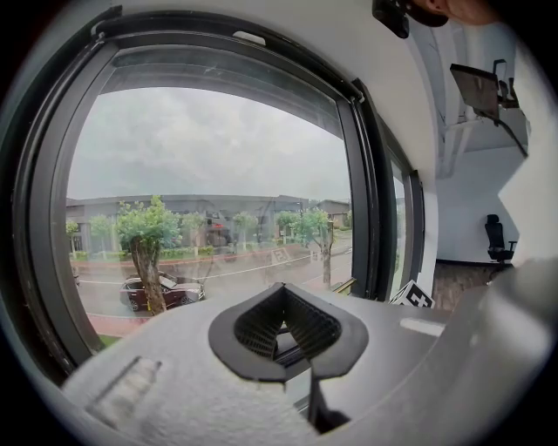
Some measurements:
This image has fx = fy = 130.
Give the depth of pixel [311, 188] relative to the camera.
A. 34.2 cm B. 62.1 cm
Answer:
A. 34.2 cm
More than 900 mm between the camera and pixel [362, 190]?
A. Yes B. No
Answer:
B. No
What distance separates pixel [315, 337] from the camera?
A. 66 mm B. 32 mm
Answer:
A. 66 mm
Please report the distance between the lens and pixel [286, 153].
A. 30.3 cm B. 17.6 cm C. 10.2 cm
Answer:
A. 30.3 cm
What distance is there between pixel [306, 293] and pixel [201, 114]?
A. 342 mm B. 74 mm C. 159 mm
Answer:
A. 342 mm
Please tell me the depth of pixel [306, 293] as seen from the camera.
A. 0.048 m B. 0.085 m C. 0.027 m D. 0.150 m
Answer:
B. 0.085 m
